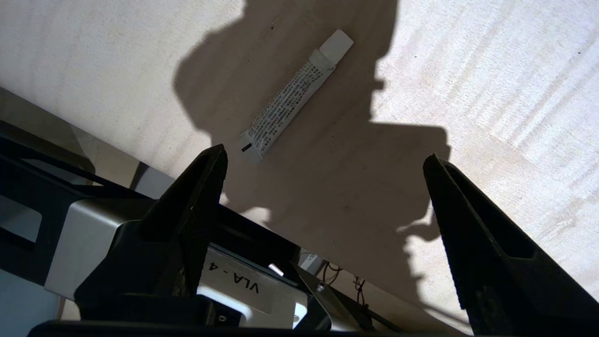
Q1. How far is it from the small white printed toothpaste tube seen at [294, 96] over to the spot at pixel [314, 212], in inches?
A1. Approximately 2.7 inches.

Q2. distance camera the small white printed toothpaste tube seen at [294, 96]
[inches]
A2. I'd estimate 5.4 inches.

Q3. how far is the spot at pixel [122, 255] from the spot at pixel [246, 205] in real life
[inches]
A3. I get 4.3 inches.

Q4. Find how much deeper the spot at pixel [246, 205] is than the spot at pixel [122, 255] in this image. [inches]
A4. The spot at pixel [246, 205] sits 4.3 inches further back.

